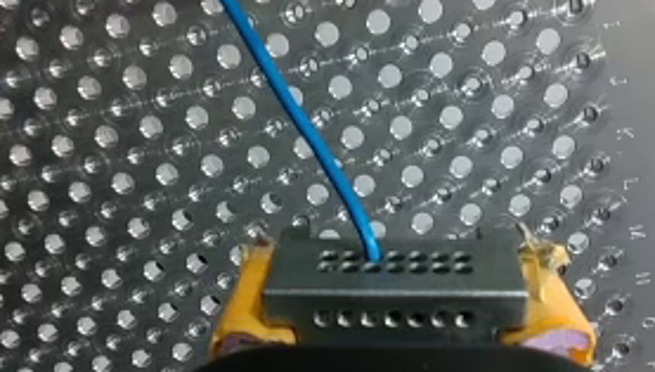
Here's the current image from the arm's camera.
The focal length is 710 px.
point <180, 81> z-depth (mm) ... 302
point <39, 155> distance from lens (mm) ... 319
depth to point <637, 351> (mm) ... 312
viewer distance to point <183, 354> (mm) ... 336
